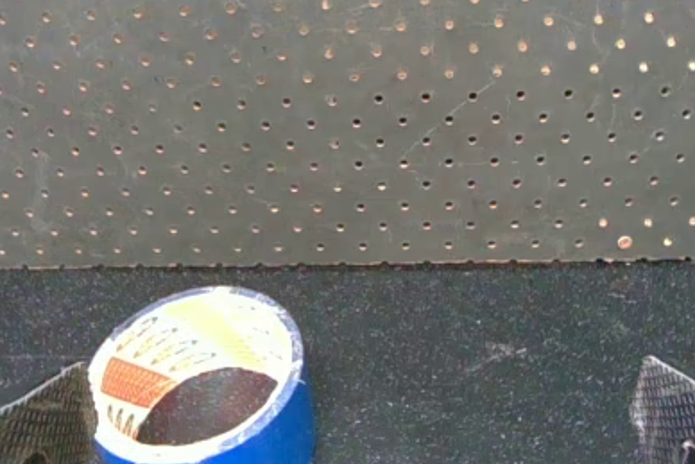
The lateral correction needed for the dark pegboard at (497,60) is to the right.
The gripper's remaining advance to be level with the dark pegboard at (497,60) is 23.5 centimeters.
